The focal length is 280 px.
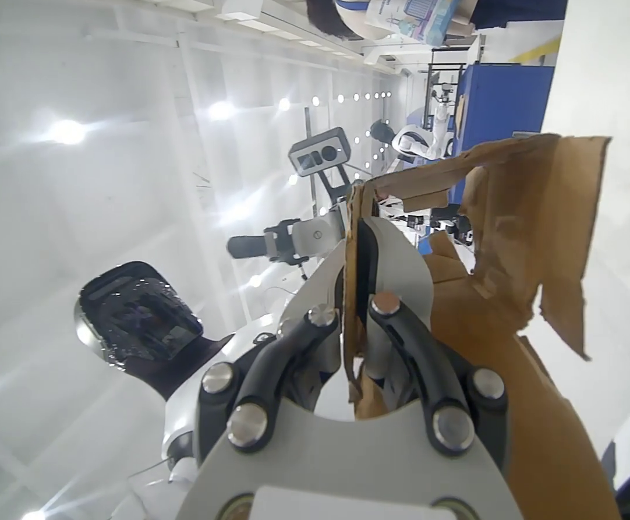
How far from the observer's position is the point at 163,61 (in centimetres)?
373.6

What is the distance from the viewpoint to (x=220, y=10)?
12.183ft

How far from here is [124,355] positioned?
52.4 centimetres

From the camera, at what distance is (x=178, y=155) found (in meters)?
4.115

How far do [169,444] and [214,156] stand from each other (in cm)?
476.0

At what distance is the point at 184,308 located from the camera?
0.582m

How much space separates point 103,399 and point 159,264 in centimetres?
186.0

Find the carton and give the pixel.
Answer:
[524, 222]

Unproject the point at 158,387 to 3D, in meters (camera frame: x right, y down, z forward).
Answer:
(-0.281, 0.231, 0.549)

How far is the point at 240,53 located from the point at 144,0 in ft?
5.292

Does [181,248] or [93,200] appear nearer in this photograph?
[93,200]

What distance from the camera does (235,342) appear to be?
20.49 inches

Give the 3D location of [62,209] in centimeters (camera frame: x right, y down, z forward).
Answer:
(-283.1, -56.9, 325.6)

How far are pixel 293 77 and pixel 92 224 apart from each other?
474.4cm

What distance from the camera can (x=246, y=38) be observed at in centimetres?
466.3

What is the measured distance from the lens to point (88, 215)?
135.86 inches

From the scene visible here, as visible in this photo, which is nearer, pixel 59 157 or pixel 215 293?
pixel 59 157

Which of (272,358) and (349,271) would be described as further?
(349,271)
